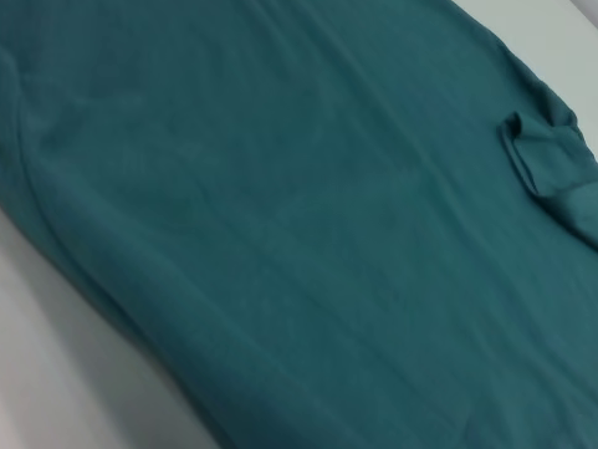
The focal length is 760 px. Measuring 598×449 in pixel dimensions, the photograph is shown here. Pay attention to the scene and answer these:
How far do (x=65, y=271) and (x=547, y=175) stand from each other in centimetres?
34.9

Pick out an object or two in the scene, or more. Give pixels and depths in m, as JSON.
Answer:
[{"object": "shirt", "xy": [320, 248], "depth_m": 0.326}]

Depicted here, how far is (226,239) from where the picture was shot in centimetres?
29.6

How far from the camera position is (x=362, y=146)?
1.335 feet

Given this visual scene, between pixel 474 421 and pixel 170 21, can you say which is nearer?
pixel 474 421

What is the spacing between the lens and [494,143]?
50.0 cm

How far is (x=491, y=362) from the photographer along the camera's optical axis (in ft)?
1.106

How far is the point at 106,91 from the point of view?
0.319 metres

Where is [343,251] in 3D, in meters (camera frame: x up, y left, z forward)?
(-0.012, -0.020, 0.333)

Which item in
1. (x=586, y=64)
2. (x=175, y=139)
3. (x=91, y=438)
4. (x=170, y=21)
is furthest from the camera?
(x=586, y=64)

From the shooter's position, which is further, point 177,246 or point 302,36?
point 302,36

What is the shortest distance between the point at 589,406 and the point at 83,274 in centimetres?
24.3

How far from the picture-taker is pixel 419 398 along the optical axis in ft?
0.967

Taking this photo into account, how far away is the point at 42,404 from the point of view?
222 millimetres

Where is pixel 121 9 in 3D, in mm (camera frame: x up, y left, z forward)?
(103, 85, 368)

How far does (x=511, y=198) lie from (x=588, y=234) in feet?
0.184

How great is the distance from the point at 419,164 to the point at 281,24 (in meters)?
0.118

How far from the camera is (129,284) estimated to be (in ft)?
0.827
